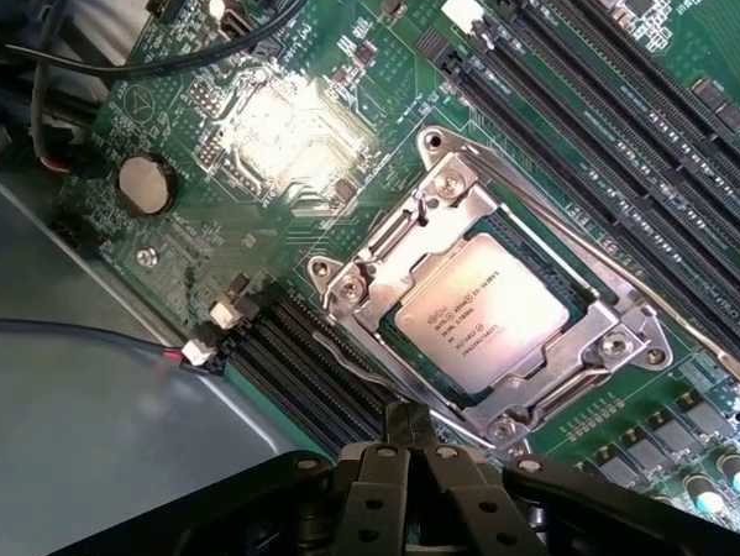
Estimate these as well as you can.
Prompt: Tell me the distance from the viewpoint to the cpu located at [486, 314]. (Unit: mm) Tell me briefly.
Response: The distance from the camera to the cpu located at [486, 314] is 150mm.

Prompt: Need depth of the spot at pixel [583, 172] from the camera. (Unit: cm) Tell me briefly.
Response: From where the picture was taken, the spot at pixel [583, 172] is about 14cm away.

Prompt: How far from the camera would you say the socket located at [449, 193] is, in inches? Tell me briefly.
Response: Along the camera's viewing axis, the socket located at [449, 193] is 6in out.

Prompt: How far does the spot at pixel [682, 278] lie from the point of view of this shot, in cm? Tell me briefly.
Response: Seen from the camera, the spot at pixel [682, 278] lies at a depth of 14cm.

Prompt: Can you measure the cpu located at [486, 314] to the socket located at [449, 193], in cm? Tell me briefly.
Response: From the cpu located at [486, 314] to the socket located at [449, 193] it is 4cm.

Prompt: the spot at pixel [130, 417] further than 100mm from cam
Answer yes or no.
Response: Yes

